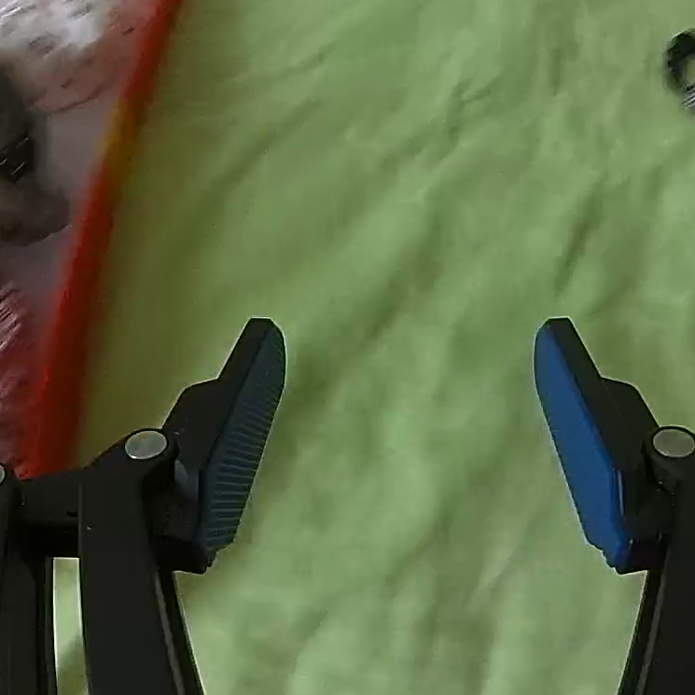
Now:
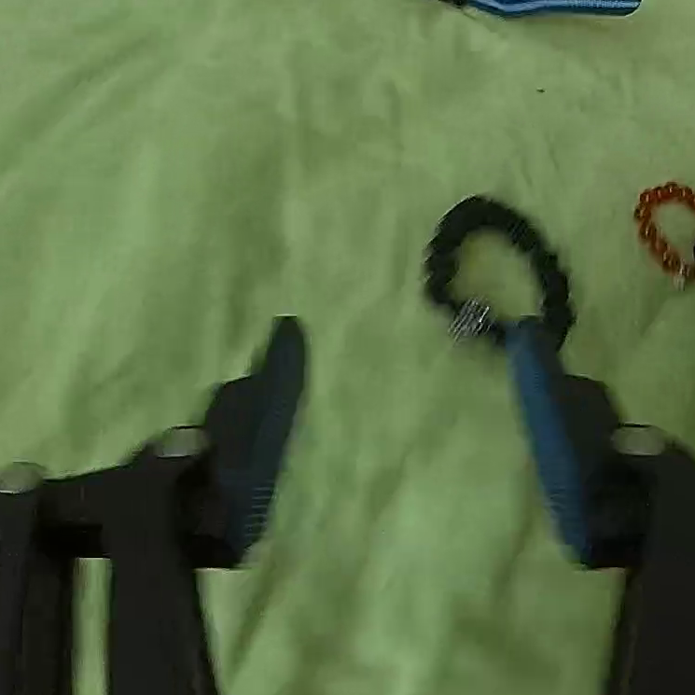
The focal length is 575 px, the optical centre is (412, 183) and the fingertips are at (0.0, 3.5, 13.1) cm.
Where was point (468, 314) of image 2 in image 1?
out of view
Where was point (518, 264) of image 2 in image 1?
out of view
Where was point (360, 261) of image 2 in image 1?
[624, 57]
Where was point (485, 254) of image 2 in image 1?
out of view
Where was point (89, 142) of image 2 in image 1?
out of view
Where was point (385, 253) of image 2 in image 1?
[640, 53]
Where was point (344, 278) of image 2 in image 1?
[619, 62]
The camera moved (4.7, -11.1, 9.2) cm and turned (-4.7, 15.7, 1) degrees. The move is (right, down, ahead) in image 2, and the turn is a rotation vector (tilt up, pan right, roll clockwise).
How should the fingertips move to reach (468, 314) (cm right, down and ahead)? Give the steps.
Same point in image 1: out of view, so can't triangulate
Depth ≈ 18.3 cm
Right of the camera = (x - centre x) * depth / focal length = (468 - 412) * 18.3 / 575 = 1.8 cm
Down from the camera = (y - centre y) * depth / focal length = (314 - 183) * 18.3 / 575 = 4.2 cm
Offset = (right, down, depth) - fingertips = (1.8, 4.2, 18.3) - (0.0, 3.5, 13.1) = (1.8, 0.7, 5.2) cm
Between the fingers? no
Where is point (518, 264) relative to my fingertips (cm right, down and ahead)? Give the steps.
Same point in image 1: out of view, so can't triangulate
Depth ≈ 20.1 cm
Right of the camera = (x - centre x) * depth / focal length = (518 - 412) * 20.1 / 575 = 3.7 cm
Down from the camera = (y - centre y) * depth / focal length = (264 - 183) * 20.1 / 575 = 2.8 cm
Offset = (right, down, depth) - fingertips = (3.7, 2.8, 20.1) - (0.0, 3.5, 13.1) = (3.7, -0.7, 7.0) cm
Between the fingers? no
